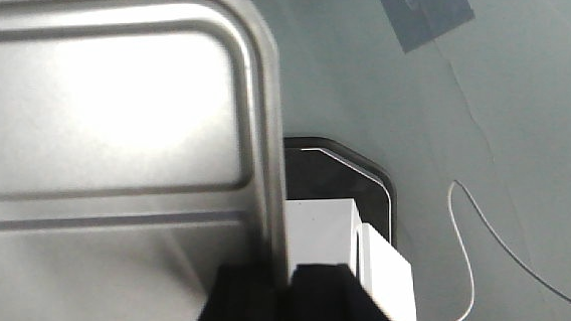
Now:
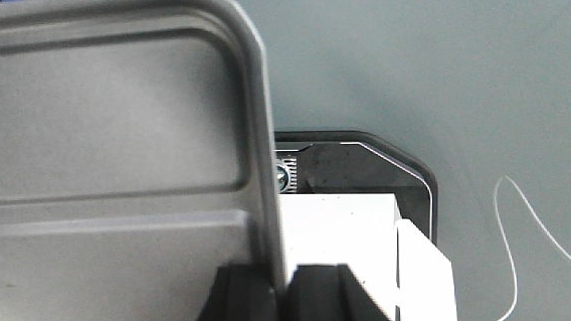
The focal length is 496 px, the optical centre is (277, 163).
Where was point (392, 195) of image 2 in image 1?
[352, 200]
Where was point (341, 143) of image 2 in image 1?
[302, 149]
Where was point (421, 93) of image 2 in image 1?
[382, 98]
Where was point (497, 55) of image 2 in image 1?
[454, 61]
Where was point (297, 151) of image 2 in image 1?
hidden
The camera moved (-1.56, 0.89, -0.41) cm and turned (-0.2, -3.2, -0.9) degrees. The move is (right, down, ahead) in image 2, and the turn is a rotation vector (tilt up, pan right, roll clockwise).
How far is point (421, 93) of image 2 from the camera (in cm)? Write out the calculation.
Same point in image 1: (382, 98)
Lens distortion: small
With the camera's turn undone = (382, 98) rotated by (0.2, 3.2, 0.9) degrees = (412, 97)
Parallax in x = 412 - 421 = -9 px, too small to triangulate
Depth: about 93.0 cm
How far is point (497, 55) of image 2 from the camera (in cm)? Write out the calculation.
Same point in image 1: (454, 61)
Lens distortion: small
With the camera's turn undone = (454, 61) rotated by (0.2, 3.2, 0.9) degrees = (488, 60)
Parallax in x = 488 - 497 = -9 px, too small to triangulate
Depth: about 88.3 cm
